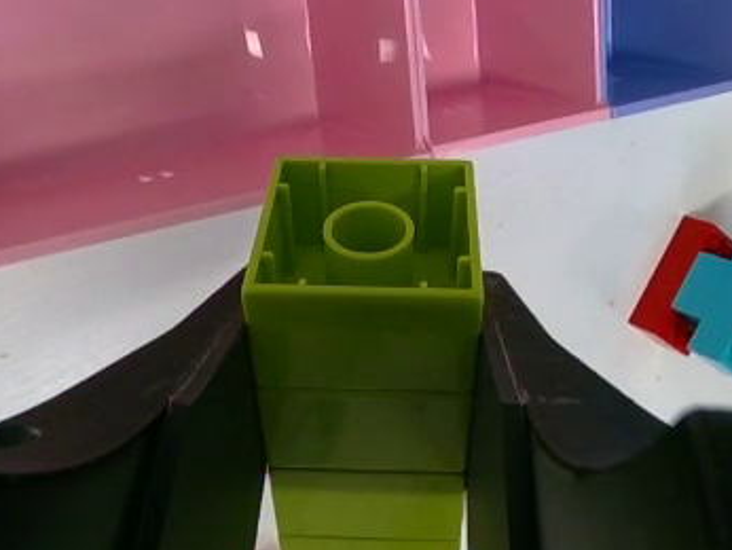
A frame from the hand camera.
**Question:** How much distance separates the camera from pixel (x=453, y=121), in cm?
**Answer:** around 28.0 centimetres

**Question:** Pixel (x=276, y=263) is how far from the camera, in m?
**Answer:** around 0.122 metres

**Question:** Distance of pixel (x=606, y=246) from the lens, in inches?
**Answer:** around 15.8 inches

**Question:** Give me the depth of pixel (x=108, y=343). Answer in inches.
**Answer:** around 11.7 inches

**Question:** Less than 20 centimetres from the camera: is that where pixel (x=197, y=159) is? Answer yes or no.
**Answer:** no

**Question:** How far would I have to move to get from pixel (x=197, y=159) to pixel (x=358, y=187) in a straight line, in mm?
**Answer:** around 165 millimetres

